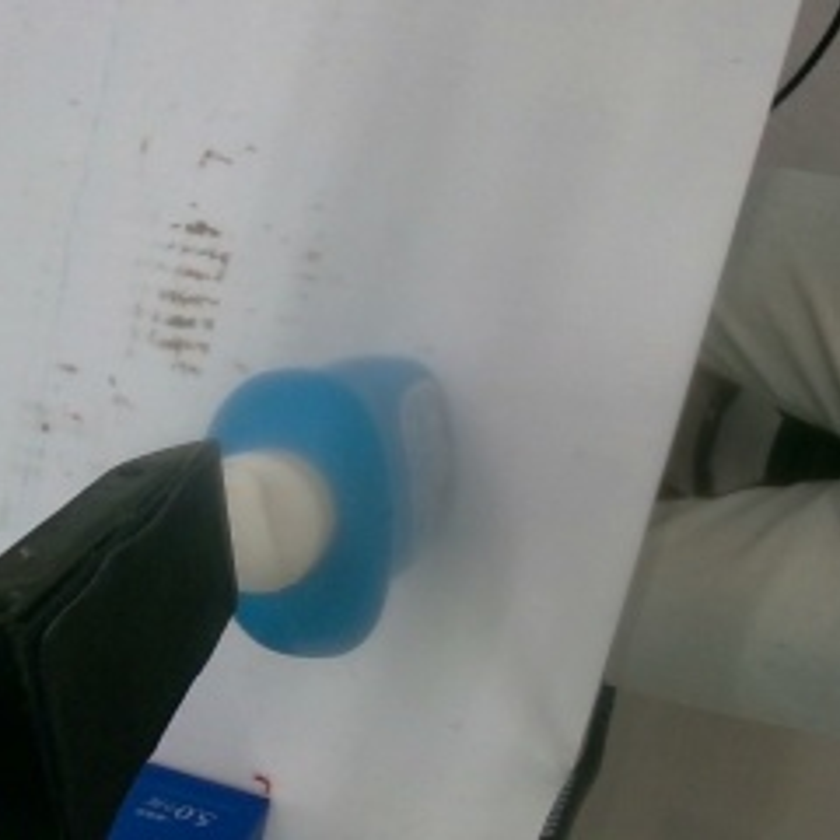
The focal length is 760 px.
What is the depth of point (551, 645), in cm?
36.5
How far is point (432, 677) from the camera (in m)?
0.370
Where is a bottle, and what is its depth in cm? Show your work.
Location: (334, 432)
Edge pixels: (321, 370), (358, 641)
Span in the image = √((358 - 321)² + (641 - 370)²) = 274 px
Real span ≈ 7.6 cm
Depth = focal length · real span / span in the image = 760 · 7.6 / 274 = 21.1 cm
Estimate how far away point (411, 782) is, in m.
0.375
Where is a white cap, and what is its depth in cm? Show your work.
Location: (281, 509)
Edge pixels: (273, 452), (290, 581)
Span in the image = √((290 - 273)² + (581 - 452)²) = 130 px
Real span ≈ 3.0 cm
Depth = focal length · real span / span in the image = 760 · 3.0 / 130 = 17.5 cm
